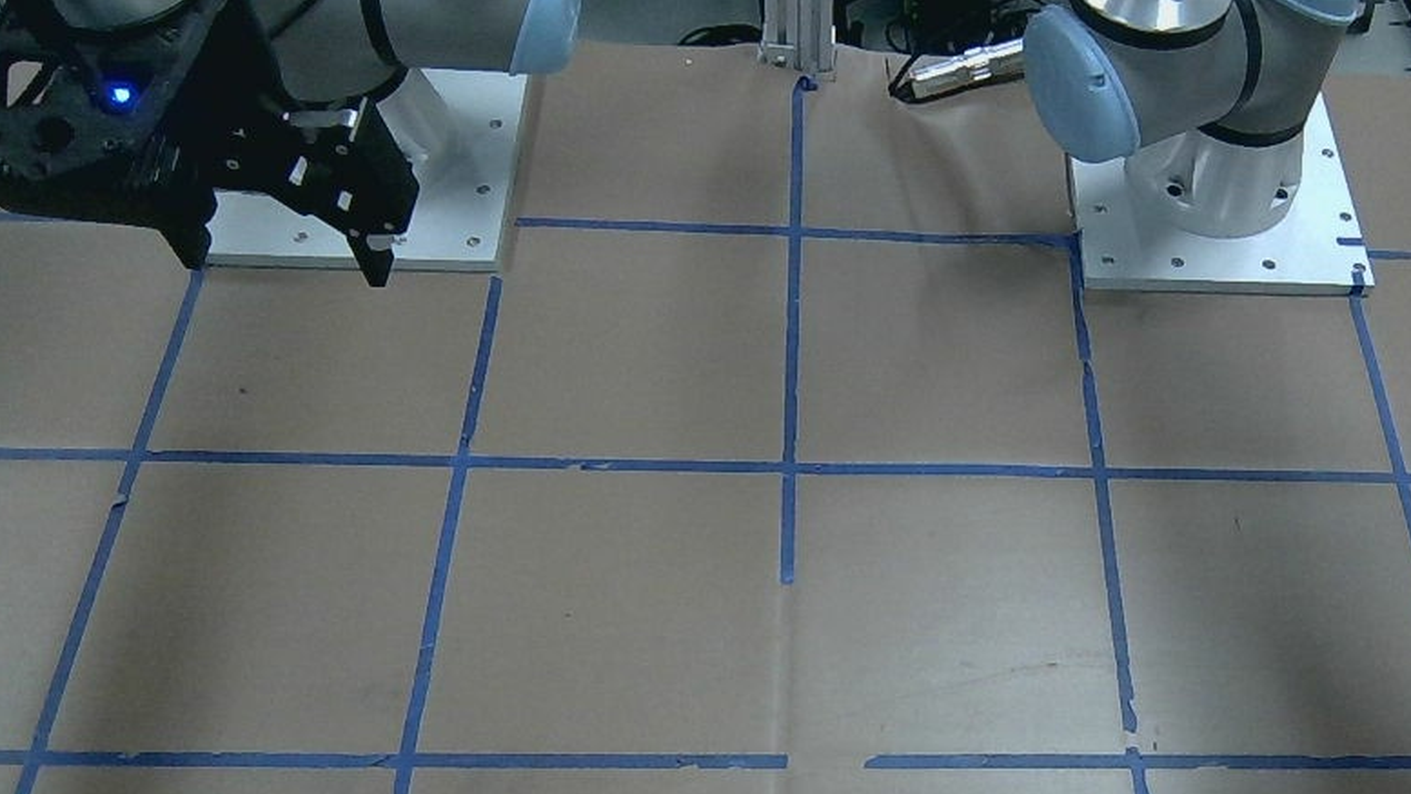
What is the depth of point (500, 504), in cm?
94.3
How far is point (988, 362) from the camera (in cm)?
103.0
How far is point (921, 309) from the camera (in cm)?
105.0
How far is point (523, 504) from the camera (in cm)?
94.6
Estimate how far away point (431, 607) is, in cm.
89.9
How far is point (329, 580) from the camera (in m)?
0.907
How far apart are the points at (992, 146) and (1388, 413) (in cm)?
42.2
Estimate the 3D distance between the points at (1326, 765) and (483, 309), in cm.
74.0
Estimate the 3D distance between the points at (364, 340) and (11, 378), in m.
0.263
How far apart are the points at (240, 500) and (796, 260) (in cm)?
47.6
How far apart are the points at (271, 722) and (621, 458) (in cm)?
30.6
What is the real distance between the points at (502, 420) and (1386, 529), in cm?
68.7
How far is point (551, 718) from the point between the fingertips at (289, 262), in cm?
35.0
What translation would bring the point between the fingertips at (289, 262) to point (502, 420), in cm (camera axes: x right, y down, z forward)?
-0.1, 3.6, 35.1
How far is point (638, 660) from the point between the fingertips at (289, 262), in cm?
35.5
